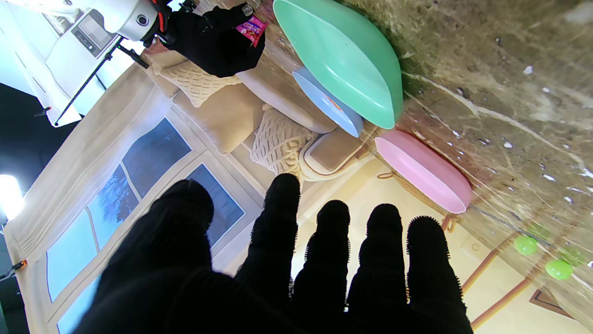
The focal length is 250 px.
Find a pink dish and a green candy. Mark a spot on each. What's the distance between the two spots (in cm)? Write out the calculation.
Pink dish: at (451, 187), depth ≈ 25.4 cm
Green candy: at (526, 244), depth ≈ 27.3 cm
Gap across the image ≈ 11.4 cm
Depth gap = 27.3 - 25.4 = 1.9 cm
Total distance = sqrt(gap across the image^2 + depth gap^2) = sqrt(11.4^2 + 1.9^2) = 11.6 cm
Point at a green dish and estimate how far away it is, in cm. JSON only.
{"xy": [361, 86], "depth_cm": 25.2}
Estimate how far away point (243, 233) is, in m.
0.638
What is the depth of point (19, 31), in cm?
175.4
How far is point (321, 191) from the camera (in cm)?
65.3
